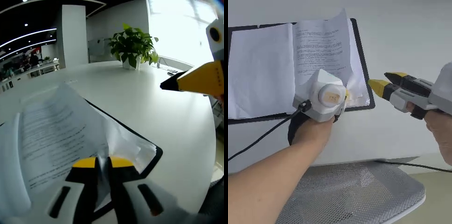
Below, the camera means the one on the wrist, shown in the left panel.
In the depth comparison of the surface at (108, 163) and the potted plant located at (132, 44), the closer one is the surface at (108, 163).
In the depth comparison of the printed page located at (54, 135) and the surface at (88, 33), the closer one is the printed page located at (54, 135).
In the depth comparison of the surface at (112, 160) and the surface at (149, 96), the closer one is the surface at (112, 160).
